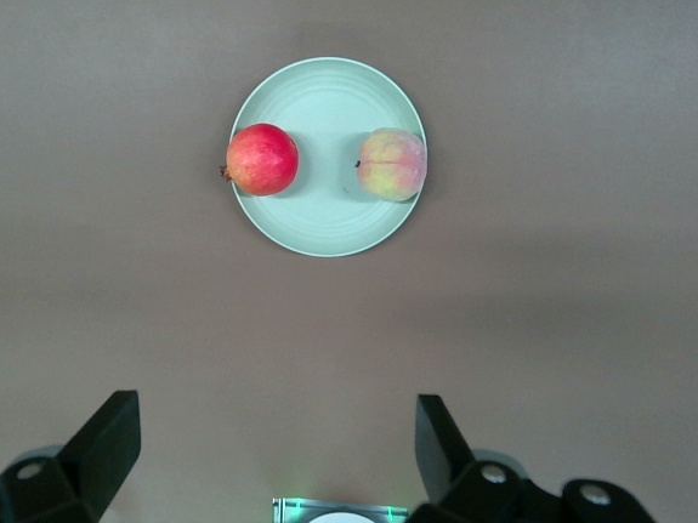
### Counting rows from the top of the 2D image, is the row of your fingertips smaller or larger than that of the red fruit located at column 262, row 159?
Larger.

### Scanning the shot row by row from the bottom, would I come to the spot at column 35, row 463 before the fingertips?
Yes.

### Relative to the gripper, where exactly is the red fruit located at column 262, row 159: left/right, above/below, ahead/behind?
Left 3.7 cm, up 9.8 cm, forward 33.2 cm.

